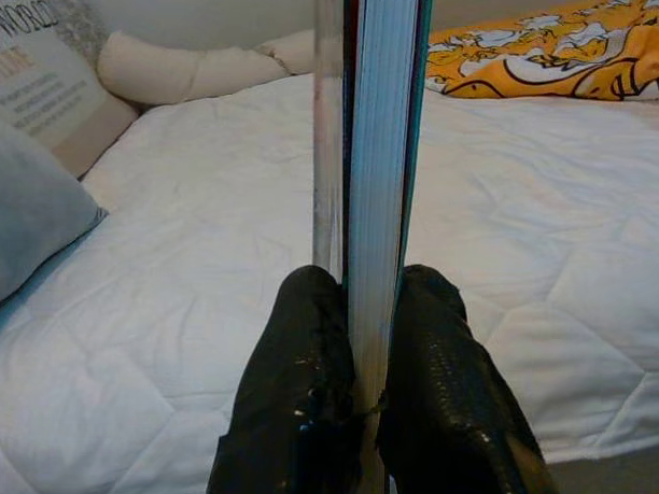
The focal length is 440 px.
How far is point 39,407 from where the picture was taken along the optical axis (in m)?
0.379

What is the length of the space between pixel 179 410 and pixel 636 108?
736 mm

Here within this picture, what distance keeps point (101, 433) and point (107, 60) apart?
1.116 m

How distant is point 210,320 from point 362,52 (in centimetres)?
39.5

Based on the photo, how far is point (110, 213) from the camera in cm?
67.6

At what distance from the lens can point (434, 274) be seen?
8.2 cm

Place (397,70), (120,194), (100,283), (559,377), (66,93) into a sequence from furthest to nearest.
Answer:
1. (66,93)
2. (120,194)
3. (100,283)
4. (559,377)
5. (397,70)

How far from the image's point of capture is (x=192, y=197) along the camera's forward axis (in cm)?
67.7

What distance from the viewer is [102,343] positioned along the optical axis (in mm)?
422

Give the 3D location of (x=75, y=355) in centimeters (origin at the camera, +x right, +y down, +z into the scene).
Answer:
(-24.4, 10.5, 41.6)

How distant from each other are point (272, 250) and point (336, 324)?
0.446m

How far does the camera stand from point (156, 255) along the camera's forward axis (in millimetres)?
541

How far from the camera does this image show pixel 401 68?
0.218 feet

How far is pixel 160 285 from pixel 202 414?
176mm

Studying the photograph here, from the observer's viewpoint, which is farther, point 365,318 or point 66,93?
point 66,93

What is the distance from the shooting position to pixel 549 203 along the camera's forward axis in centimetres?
49.1

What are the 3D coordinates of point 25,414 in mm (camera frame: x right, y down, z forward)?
(-264, 146, 375)

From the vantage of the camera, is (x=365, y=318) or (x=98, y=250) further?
(x=98, y=250)

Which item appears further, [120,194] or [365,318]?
[120,194]

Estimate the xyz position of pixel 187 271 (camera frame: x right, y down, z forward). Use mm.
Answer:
(-163, 29, 501)

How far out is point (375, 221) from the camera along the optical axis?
0.070 metres

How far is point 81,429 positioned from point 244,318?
6.45 inches

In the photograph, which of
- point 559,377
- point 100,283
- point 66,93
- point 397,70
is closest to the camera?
point 397,70
